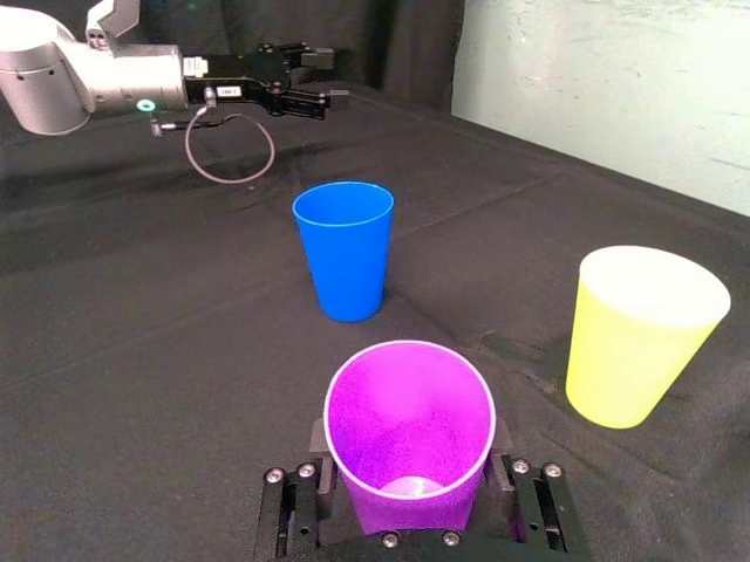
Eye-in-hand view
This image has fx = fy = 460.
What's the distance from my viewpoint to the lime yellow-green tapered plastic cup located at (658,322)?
19.0 cm
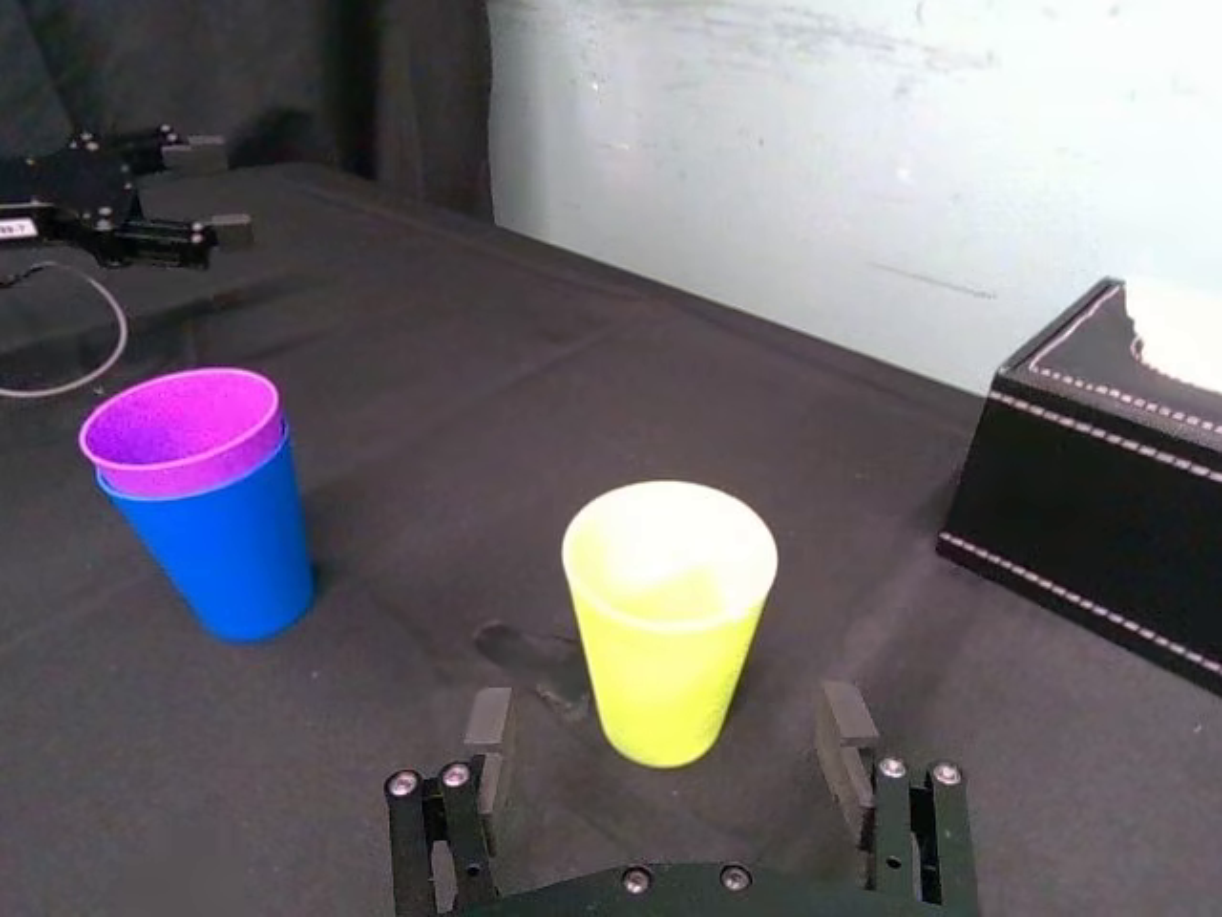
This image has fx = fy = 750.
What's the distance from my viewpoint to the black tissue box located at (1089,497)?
28.0 cm
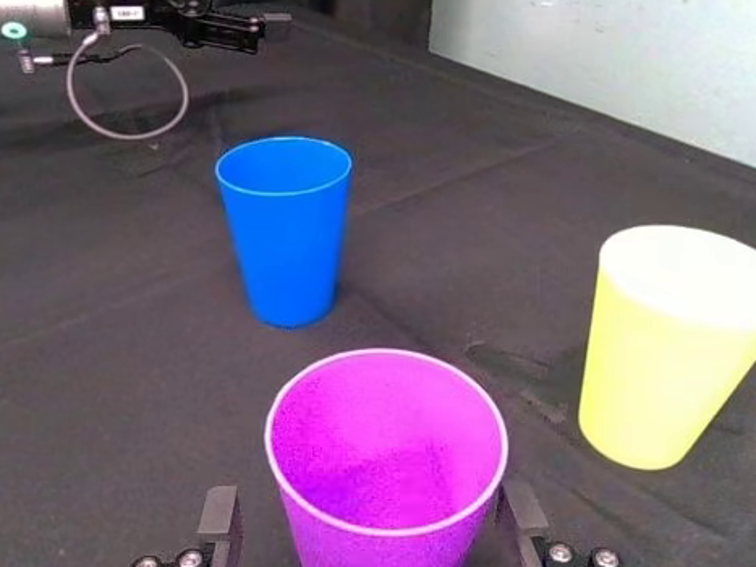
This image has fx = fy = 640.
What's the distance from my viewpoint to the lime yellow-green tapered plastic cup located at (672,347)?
21.0 cm
